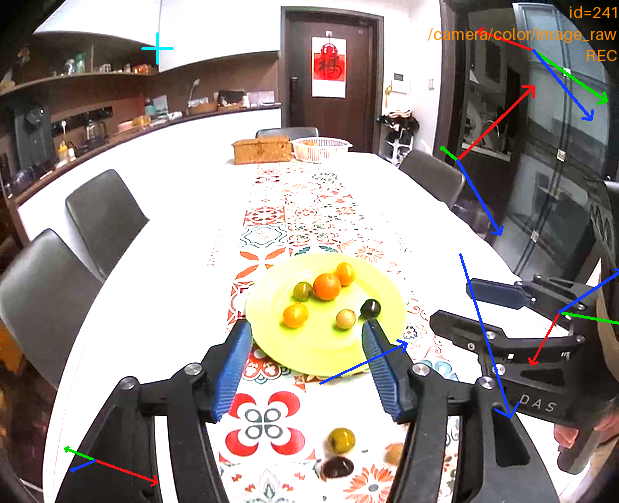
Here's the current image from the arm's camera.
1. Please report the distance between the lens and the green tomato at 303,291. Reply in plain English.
In camera coordinates, the green tomato at 303,291 has a depth of 32.7 centimeters.
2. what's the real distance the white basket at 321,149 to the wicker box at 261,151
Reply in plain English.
The estimated distance from the wicker box at 261,151 to the white basket at 321,149 is 25.7 centimeters.
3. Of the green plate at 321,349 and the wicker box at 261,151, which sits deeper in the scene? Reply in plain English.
In this photo, of the green plate at 321,349 and the wicker box at 261,151, the more distant one is the wicker box.
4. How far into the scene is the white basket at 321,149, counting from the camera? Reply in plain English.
The distance from the camera to the white basket at 321,149 is 88.7 centimeters.
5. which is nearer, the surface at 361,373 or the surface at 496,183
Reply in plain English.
From the camera's viewpoint, the closer of the surface at 361,373 and the surface at 496,183 is the surface at 361,373.
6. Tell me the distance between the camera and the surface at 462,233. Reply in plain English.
The range from the camera to the surface at 462,233 is 51.1 centimeters.
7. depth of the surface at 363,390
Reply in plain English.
Measured from the camera, the surface at 363,390 is 23.6 centimeters away.
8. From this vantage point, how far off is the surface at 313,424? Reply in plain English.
The camera is separated from the surface at 313,424 by 20.6 centimeters.
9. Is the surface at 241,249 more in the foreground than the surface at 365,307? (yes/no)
no
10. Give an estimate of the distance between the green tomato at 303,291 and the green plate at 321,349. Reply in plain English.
Measured in 3D, the distance from the green tomato at 303,291 to the green plate at 321,349 is 8.6 centimeters.
